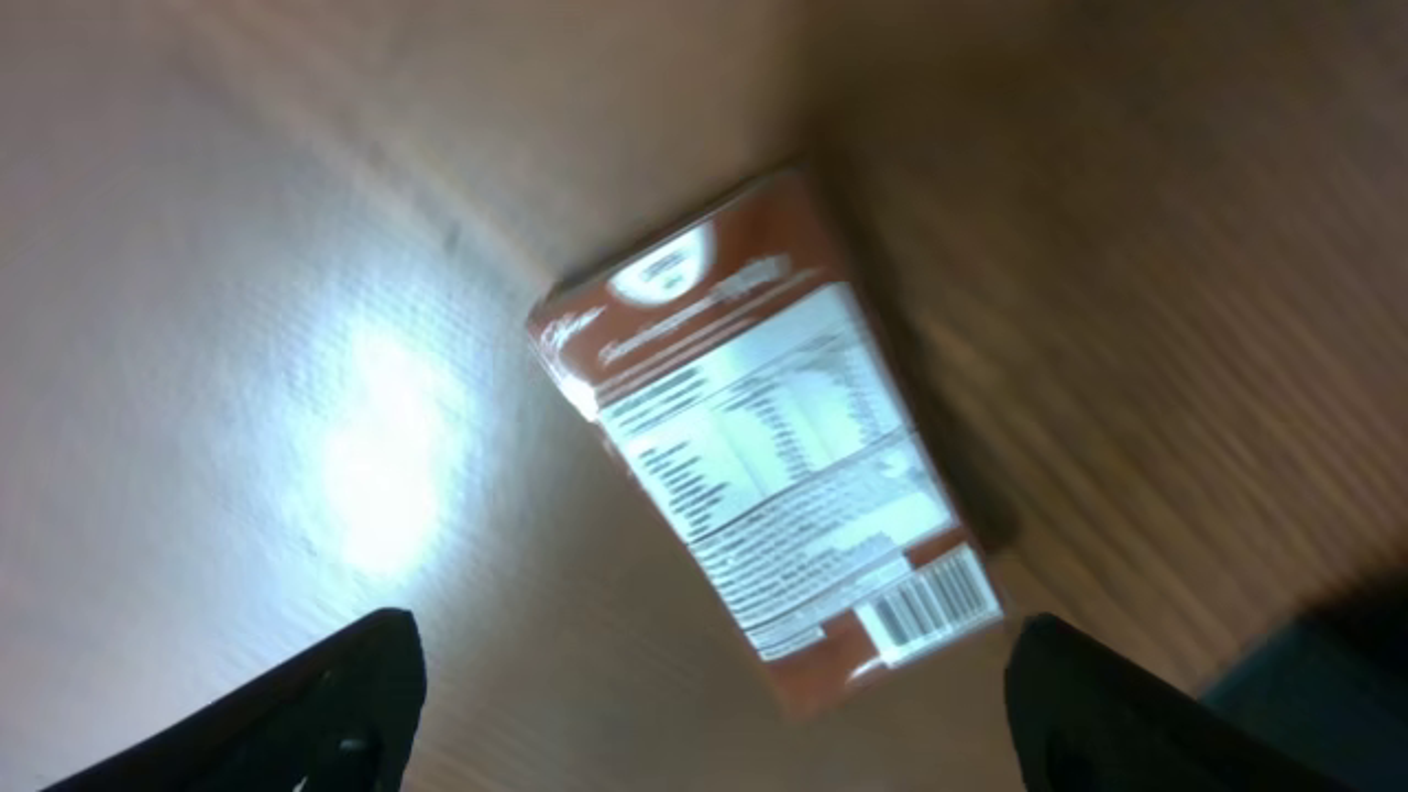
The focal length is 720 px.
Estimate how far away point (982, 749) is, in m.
0.267
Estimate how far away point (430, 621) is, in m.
0.237
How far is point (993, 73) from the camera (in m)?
0.185
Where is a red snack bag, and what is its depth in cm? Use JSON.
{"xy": [711, 353], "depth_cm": 17.8}
